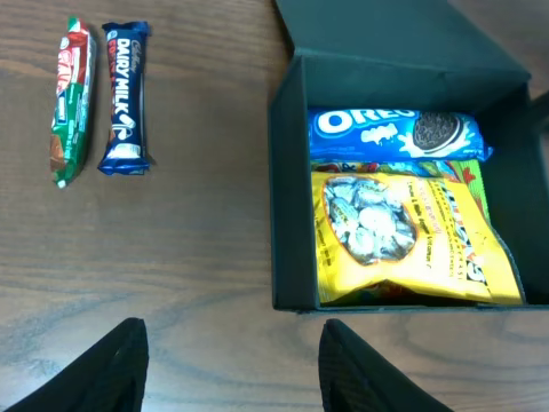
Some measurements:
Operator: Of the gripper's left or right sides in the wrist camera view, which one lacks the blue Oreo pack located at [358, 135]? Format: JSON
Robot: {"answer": "left"}
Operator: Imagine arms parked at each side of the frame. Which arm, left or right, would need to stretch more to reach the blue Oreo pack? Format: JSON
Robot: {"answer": "left"}
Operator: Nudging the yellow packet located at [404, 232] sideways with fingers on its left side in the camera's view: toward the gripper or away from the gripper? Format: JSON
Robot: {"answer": "away from the gripper"}
